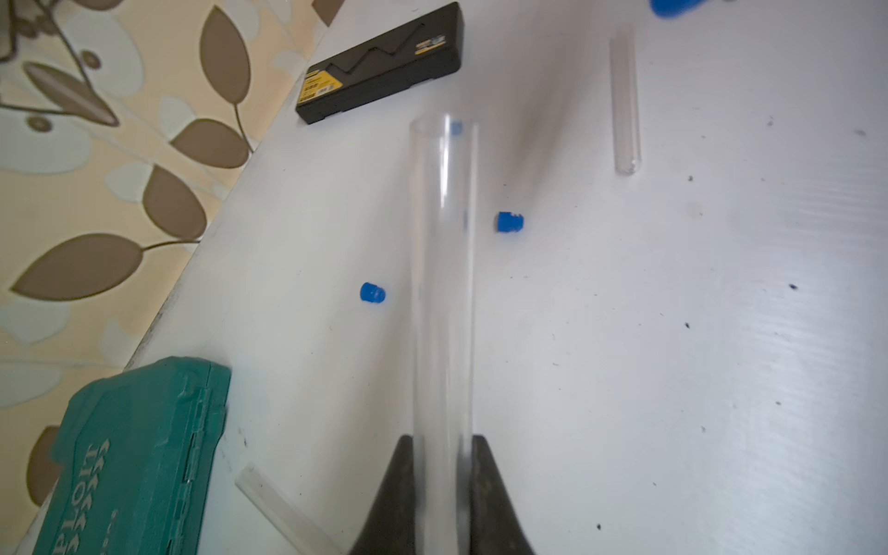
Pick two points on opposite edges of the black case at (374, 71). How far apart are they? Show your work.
True size: about 24.4 cm
Endpoints: (296, 106), (462, 33)
Size in the image = sqrt((462 - 296)^2 + (106 - 33)^2) = 181 px
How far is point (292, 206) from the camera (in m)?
0.401
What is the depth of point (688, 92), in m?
0.247
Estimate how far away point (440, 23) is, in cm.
37.4
